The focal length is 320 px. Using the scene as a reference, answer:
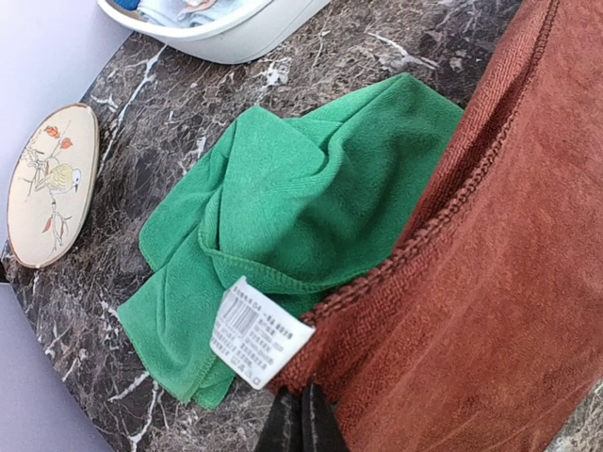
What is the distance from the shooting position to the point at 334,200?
20.3 cm

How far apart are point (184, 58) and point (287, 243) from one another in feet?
0.80

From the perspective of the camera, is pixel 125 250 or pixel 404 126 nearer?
pixel 404 126

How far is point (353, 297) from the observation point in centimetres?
10.1

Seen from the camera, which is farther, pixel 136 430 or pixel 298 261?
pixel 136 430

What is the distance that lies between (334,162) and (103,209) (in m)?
0.24

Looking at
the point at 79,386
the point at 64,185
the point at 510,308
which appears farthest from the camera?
the point at 64,185

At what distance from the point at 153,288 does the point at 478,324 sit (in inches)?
8.98

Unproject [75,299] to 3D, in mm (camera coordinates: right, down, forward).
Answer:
(-231, 77, 284)

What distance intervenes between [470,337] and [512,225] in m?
0.07

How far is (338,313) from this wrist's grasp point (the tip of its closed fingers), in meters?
0.03

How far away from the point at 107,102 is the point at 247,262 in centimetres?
28.8

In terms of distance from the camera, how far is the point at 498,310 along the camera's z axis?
16.5 centimetres

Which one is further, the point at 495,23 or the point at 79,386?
the point at 79,386

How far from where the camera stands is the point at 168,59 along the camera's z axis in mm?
307

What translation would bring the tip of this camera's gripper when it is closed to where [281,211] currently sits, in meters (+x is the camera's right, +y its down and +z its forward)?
(-0.010, -0.063, 0.103)

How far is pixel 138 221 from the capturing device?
27.6 centimetres

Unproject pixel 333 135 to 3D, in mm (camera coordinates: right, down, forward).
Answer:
(27, -63, 217)

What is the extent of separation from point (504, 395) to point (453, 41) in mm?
283

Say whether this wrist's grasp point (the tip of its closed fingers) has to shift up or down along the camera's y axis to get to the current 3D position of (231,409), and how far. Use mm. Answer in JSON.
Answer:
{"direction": "down", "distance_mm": 89}

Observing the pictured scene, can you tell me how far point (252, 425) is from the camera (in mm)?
217

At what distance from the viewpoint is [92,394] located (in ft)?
0.85

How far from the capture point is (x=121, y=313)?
0.24 metres

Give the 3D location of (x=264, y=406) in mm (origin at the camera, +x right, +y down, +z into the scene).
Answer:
(-22, 135, 218)

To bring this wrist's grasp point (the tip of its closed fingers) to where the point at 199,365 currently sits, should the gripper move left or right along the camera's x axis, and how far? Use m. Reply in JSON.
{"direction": "left", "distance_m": 0.067}

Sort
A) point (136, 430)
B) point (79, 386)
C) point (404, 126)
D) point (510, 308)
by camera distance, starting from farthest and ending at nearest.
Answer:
point (79, 386)
point (136, 430)
point (404, 126)
point (510, 308)

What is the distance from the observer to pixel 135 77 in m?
0.32
